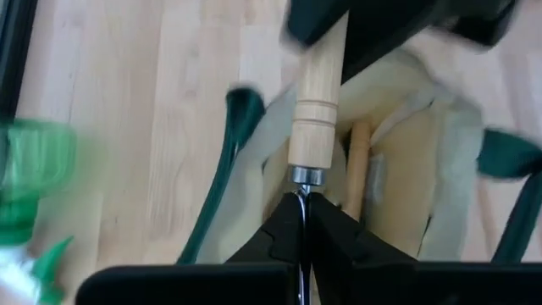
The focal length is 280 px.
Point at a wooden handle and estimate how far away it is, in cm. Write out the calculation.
Location: (315, 114)
Edge pixels: (308, 167), (325, 35)
Apparent size = √((325 − 308)² + (167 − 35)²) = 133 px
True size ≈ 4.9 cm
Depth = focal length × true size / apparent size = 280 × 4.9 / 133 = 10.3 cm
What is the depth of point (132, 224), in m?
0.27
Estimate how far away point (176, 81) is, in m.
0.29
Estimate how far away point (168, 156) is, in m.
0.28
